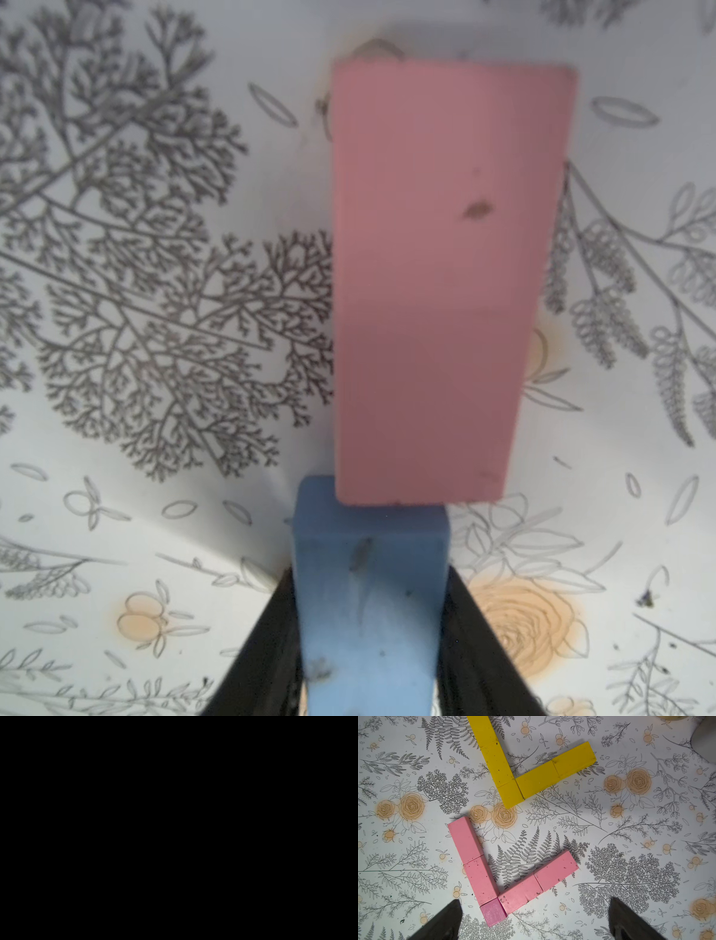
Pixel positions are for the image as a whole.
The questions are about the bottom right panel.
Question: From the camera, how far is the surface at <670, 812>?
Answer: 23.8 centimeters

Question: Find the distance between the surface at <453, 720> and the camera.
Answer: 23.4 centimeters

Question: Can you tell how far the magenta cube at pixel <493, 912> is from the camera?
Answer: 21.9 centimeters

Question: What distance separates the surface at <614, 854> from the camera?
Answer: 23.7 centimeters

Question: Distance of the surface at <365, 839> from the lens?
Answer: 23.1 centimeters

